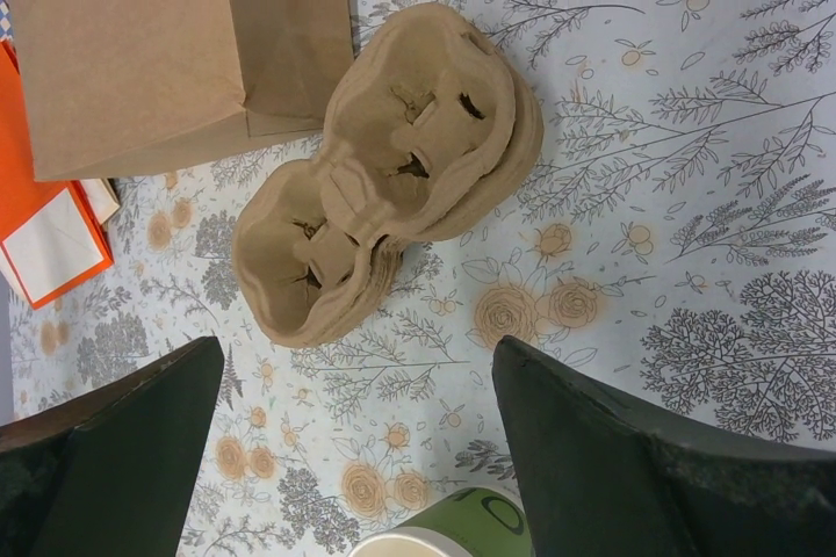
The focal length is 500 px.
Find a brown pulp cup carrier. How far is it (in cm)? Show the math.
Pixel: (433, 132)
Endpoints: (249, 306), (501, 55)
Size in the image = √((501 - 249)² + (306 - 55)²) = 356 px
Physical size ≈ 21.1 cm
Depth = focal length · physical size / size in the image = 500 · 21.1 / 356 = 29.6 cm
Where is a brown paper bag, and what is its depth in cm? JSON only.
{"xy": [173, 84], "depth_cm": 30.8}
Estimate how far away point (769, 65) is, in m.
0.240
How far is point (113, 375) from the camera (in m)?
0.572
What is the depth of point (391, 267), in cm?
30.2
